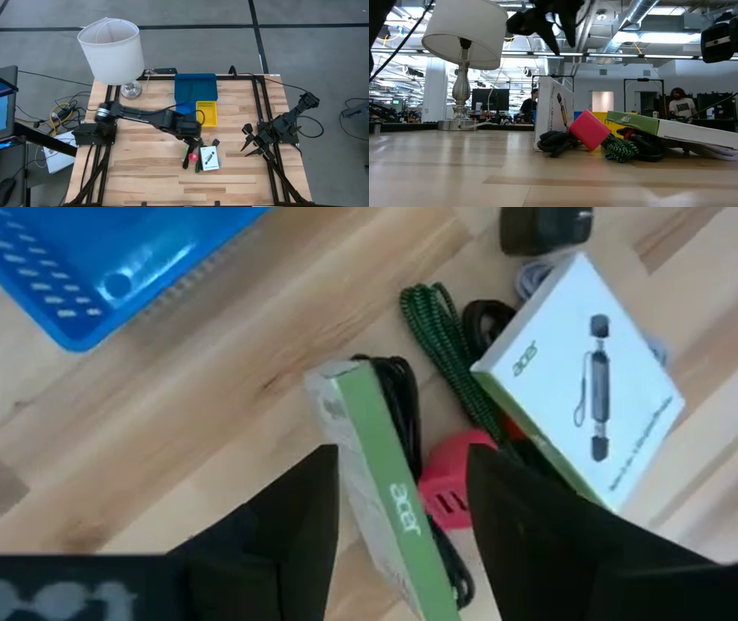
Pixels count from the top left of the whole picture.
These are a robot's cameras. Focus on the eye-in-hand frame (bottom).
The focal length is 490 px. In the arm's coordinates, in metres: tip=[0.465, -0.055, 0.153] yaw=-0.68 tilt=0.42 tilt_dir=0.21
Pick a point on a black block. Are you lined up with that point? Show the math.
Black block: at (547, 218)
Going straight down, the gripper lands at: (331, 424)
Gap right in the picture ≈ 0.115 m
Gap up in the picture ≈ 0.098 m
Picture right, in the arm's axes = (cos(yaw), sin(yaw)) = (cos(-0.68), sin(-0.68)) = (0.778, -0.629)
Picture up, in the arm's axes = (-sin(yaw), cos(yaw)) = (0.629, 0.778)
Move = gap right · picture right + gap up · picture up = 0.115 · (0.778, -0.629) + 0.098 · (0.629, 0.778) = (0.151, 0.004) m
New position = tip + move = (0.465, -0.055) + (0.151, 0.004) = (0.616, -0.051) m
Distance to move = √(0.151² + 0.004²) = 0.151 m
Lined up (within 0.02 m)? 0.151 ≥ 0.02, so no
